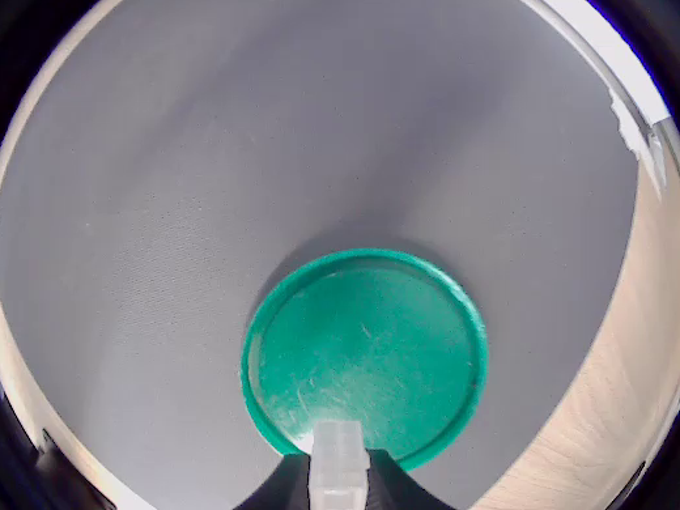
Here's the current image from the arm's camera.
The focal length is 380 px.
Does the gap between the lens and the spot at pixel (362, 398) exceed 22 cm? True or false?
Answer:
false
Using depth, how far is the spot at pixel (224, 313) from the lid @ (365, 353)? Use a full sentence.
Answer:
The estimated distance from the lid @ (365, 353) to the spot at pixel (224, 313) is 4.9 cm.
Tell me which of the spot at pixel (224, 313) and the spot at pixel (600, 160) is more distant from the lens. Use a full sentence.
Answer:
Comparing the spot at pixel (600, 160) and the spot at pixel (224, 313), the more distant object is the spot at pixel (600, 160).
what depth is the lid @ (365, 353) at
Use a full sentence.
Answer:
The image puts the lid @ (365, 353) at a depth of 12.0 cm.
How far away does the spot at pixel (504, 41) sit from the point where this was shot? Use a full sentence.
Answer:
Looking through the camera, the spot at pixel (504, 41) is about 13.3 cm away.
